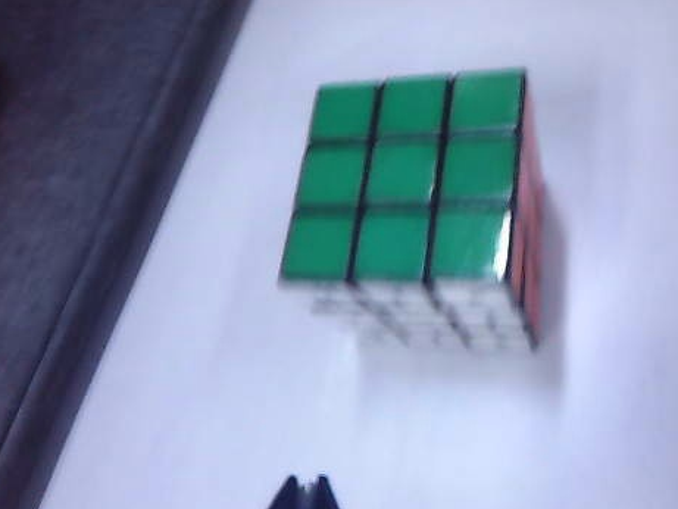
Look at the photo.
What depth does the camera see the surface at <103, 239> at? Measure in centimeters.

From where the picture was taken, the surface at <103, 239> is about 25.0cm away.

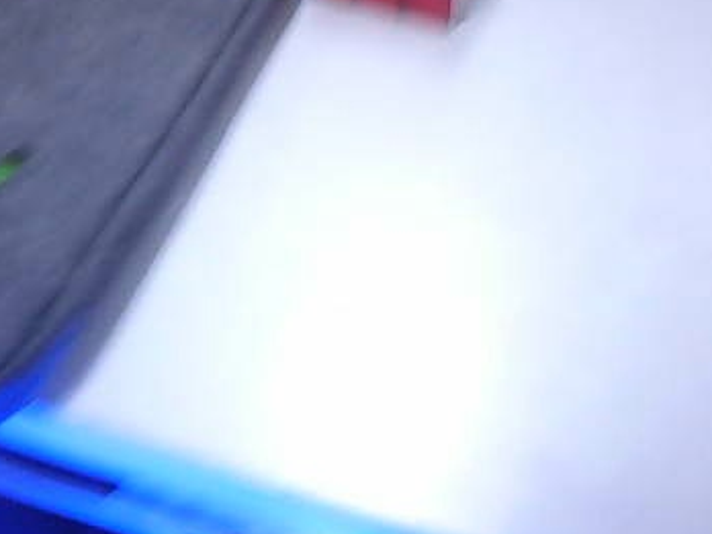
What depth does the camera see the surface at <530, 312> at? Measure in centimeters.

From where the picture was taken, the surface at <530, 312> is about 25.4cm away.

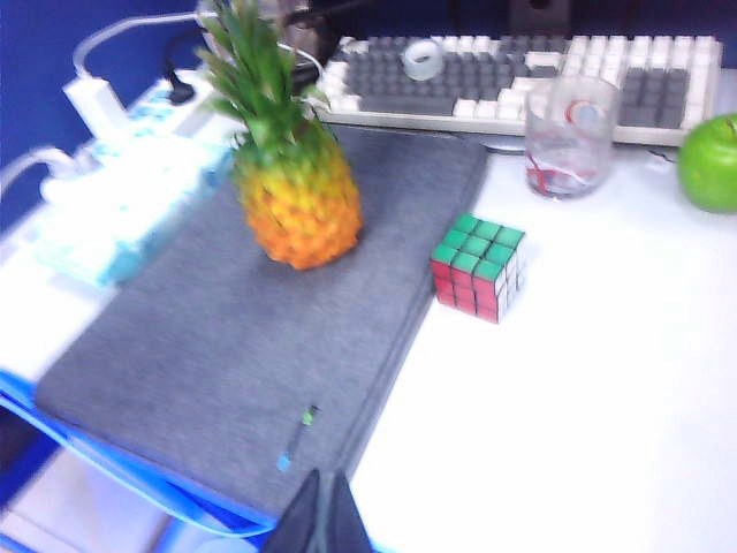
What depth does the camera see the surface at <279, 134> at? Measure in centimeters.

From where the picture was taken, the surface at <279, 134> is about 39.7cm away.

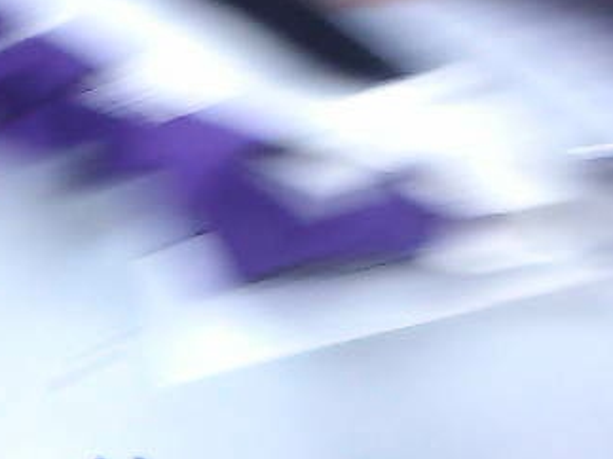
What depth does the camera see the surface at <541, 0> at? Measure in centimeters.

From where the picture was taken, the surface at <541, 0> is about 34.1cm away.

